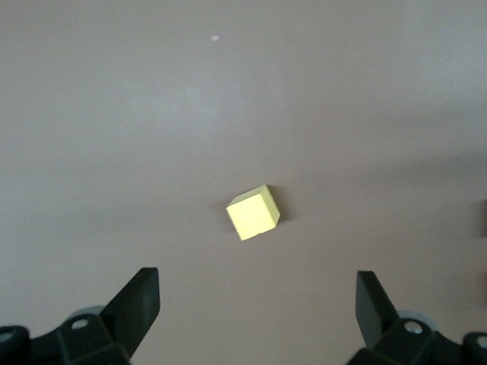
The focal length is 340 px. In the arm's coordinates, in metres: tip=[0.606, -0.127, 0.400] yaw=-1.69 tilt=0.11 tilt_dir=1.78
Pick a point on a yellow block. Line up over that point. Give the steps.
Yellow block: pixel (254, 214)
Going straight down, the gripper lands at: (299, 168)
Gap right in the image ≈ -0.067 m
Gap up in the image ≈ -0.062 m
Image right, in the arm's axes = (cos(yaw), sin(yaw)) = (cos(-1.69), sin(-1.69)) = (-0.119, -0.993)
Image up, in the arm's axes = (-sin(yaw), cos(yaw)) = (0.993, -0.119)
Move = gap right × image right + gap up × image up = -0.067 × (-0.119, -0.993) + (-0.062) × (0.993, -0.119) = (-0.054, 0.074) m
New position = tip + move = (0.606, -0.127) + (-0.054, 0.074) = (0.552, -0.053) m
Distance to move = √((-0.054)² + 0.074²) = 0.092 m
Lined up to begin with (within 0.02 m)? 0.092 ≥ 0.02, so no
